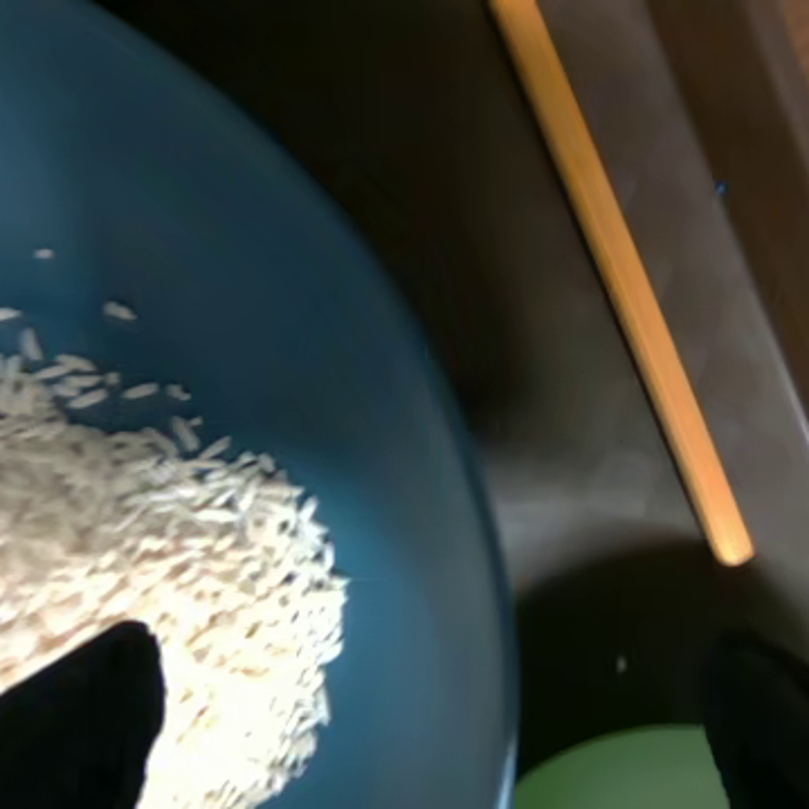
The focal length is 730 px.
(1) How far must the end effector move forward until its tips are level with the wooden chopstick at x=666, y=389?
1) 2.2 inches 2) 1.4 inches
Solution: 1
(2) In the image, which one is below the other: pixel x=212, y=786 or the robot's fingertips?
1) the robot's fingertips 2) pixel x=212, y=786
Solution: 2
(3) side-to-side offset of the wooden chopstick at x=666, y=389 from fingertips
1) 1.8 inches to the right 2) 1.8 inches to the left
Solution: 1
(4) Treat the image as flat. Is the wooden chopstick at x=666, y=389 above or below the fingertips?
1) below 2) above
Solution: 2
